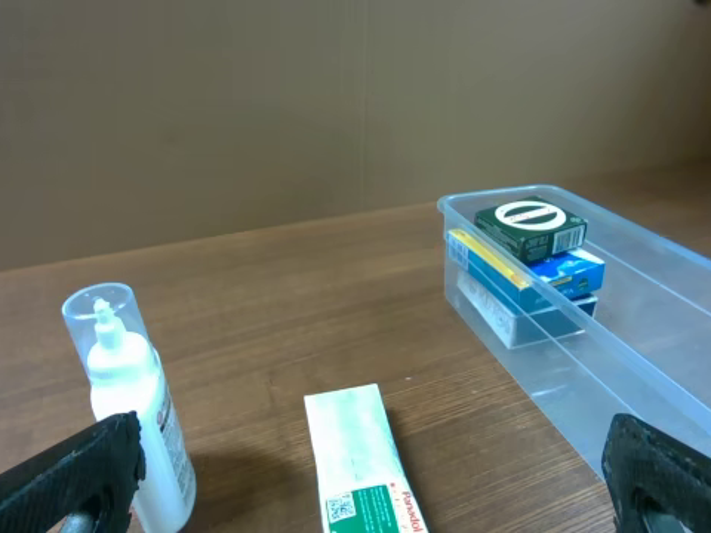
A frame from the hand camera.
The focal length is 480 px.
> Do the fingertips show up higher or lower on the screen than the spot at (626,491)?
higher
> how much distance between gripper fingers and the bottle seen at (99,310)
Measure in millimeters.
165 millimeters
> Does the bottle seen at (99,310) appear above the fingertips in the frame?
yep
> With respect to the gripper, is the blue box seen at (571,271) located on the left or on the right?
right
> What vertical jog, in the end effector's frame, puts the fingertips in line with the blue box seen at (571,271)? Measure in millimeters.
down: 93 millimeters
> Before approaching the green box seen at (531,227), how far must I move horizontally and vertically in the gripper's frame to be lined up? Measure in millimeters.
right: 120 millimeters, then down: 64 millimeters
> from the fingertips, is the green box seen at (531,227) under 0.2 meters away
nope
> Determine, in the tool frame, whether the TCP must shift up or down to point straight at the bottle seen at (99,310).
down
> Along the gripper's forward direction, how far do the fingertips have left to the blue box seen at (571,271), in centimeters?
26.1 centimeters
